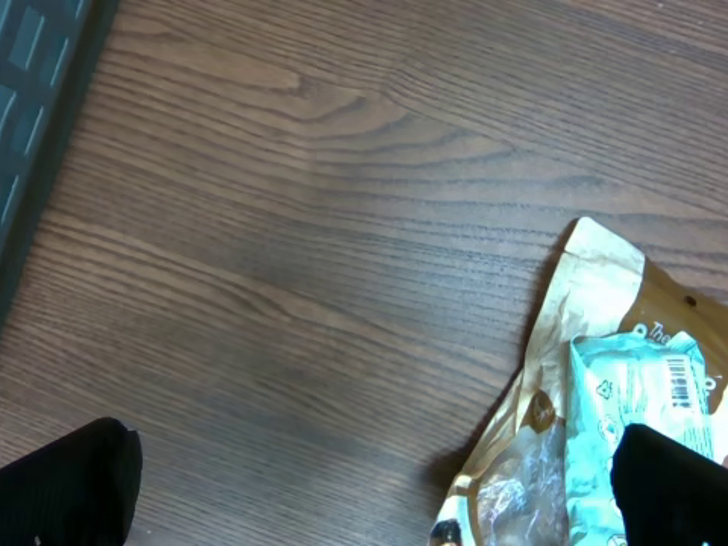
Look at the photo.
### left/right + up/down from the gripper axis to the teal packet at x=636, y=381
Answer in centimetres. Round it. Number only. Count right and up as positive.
[13, -8]

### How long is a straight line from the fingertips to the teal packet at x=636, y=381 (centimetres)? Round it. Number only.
19

